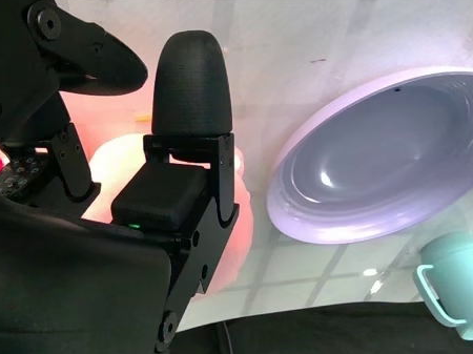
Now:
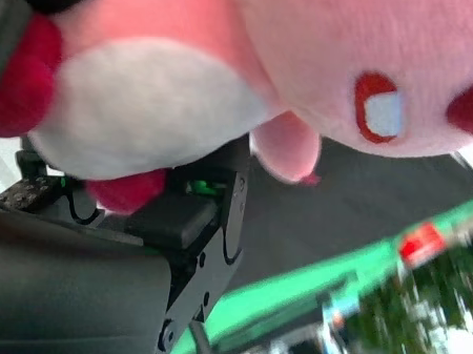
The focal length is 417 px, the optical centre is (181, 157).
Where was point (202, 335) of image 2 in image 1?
out of view
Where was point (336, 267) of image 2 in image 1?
out of view
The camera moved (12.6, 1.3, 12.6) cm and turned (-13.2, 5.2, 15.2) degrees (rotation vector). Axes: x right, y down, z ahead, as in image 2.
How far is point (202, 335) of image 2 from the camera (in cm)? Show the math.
Same point in image 1: out of view, so can't triangulate
Depth by eye: about 68.6 cm
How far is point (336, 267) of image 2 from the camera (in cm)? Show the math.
Same point in image 1: out of view, so can't triangulate
Depth by eye: about 83.8 cm
